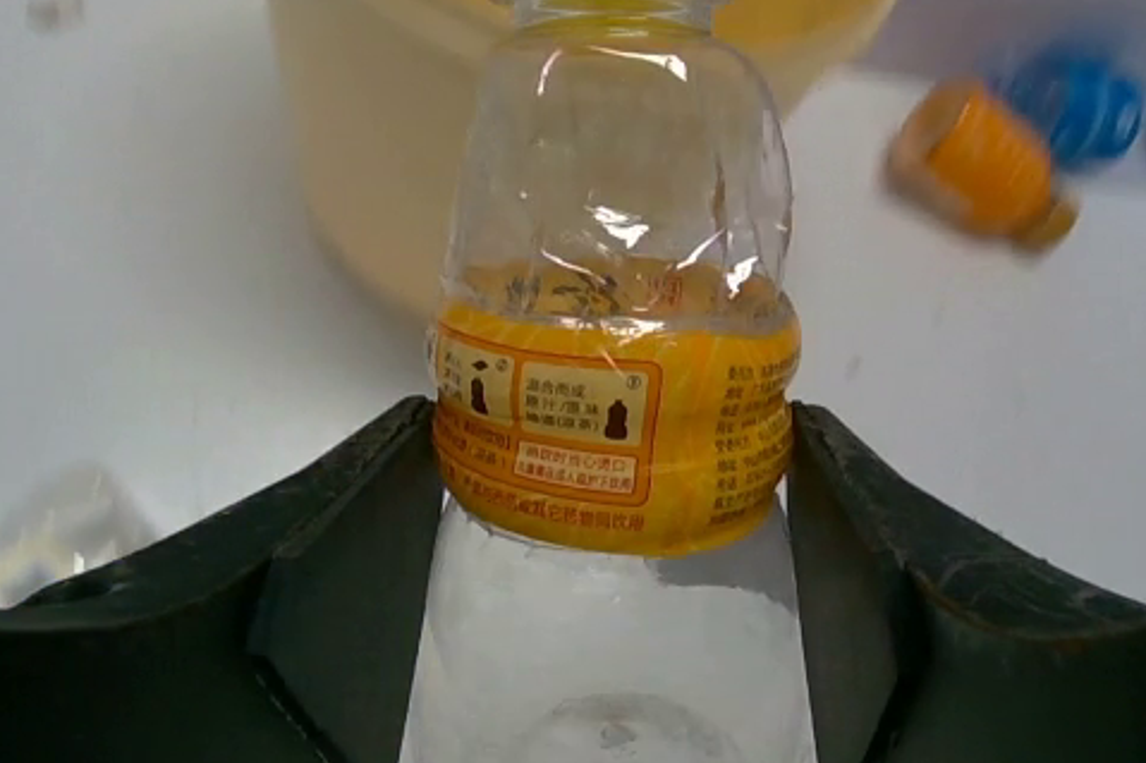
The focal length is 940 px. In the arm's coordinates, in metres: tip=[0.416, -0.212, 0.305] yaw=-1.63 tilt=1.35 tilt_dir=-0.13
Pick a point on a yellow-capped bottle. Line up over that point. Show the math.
Yellow-capped bottle: at (616, 240)
Spot straight below the gripper: (615, 425)
Gap right in the image ≈ -0.009 m
Gap up in the image ≈ 0.015 m
Image right, in the arm's axes = (cos(yaw), sin(yaw)) = (cos(-1.63), sin(-1.63)) = (-0.059, -0.998)
Image up, in the arm's axes = (-sin(yaw), cos(yaw)) = (0.998, -0.059)
Move = gap right * image right + gap up * image up = -0.009 * (-0.059, -0.998) + 0.015 * (0.998, -0.059) = (0.016, 0.008) m
Target = tip + move = (0.416, -0.212) + (0.016, 0.008) = (0.432, -0.204) m
Length of the move = sqrt(0.016^2 + 0.008^2) = 0.018 m
Already lined up (within 0.02 m)? 0.018 < 0.02, so yes
